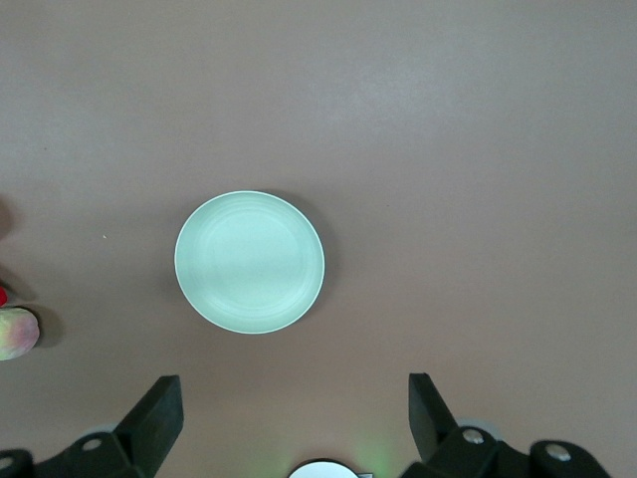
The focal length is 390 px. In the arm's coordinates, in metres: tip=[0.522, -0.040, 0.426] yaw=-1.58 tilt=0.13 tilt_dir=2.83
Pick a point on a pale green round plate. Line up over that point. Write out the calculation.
Pale green round plate: pixel (249, 253)
Where the gripper would land: (322, 212)
Gap right in the image ≈ -0.111 m
Gap up in the image ≈ -0.062 m
Image right, in the arm's axes = (cos(yaw), sin(yaw)) = (cos(-1.58), sin(-1.58)) = (-0.009, -1.000)
Image up, in the arm's axes = (-sin(yaw), cos(yaw)) = (1.000, -0.009)
Move = gap right × image right + gap up × image up = -0.111 × (-0.009, -1.000) + (-0.062) × (1.000, -0.009) = (-0.061, 0.112) m
Target = tip + move = (0.522, -0.040) + (-0.061, 0.112) = (0.461, 0.072) m
Distance to move = √((-0.061)² + 0.112²) = 0.128 m
Already lined up (within 0.02 m)? 0.128 ≥ 0.02, so no
